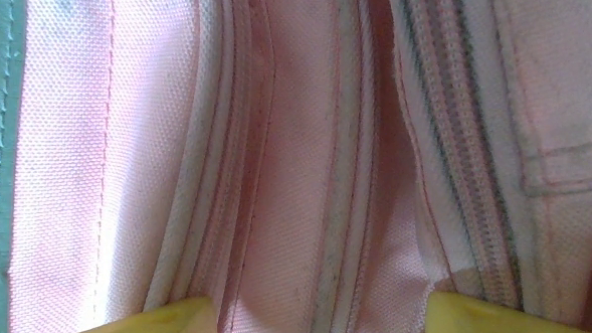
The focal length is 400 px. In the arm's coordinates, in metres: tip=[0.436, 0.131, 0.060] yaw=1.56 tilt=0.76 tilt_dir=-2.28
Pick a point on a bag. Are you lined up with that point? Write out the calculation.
Bag: at (307, 125)
Going straight down, the gripper lands at: (319, 315)
Gap right in the picture ≈ 0.001 m
Gap up in the picture ≈ 0.044 m
Picture right, in the arm's axes = (cos(yaw), sin(yaw)) = (cos(1.56), sin(1.56)) = (0.011, 1.000)
Picture up, in the arm's axes = (-sin(yaw), cos(yaw)) = (-1.000, 0.011)
Move = gap right × picture right + gap up × picture up = 0.001 × (0.011, 1.000) + 0.044 × (-1.000, 0.011) = (-0.044, 0.001) m
Goal = tip + move = (0.436, 0.131) + (-0.044, 0.001) = (0.392, 0.132) m
Distance to move = √((-0.044)² + 0.001²) = 0.044 m
Lined up (within 0.02 m)? 0.044 ≥ 0.02, so no
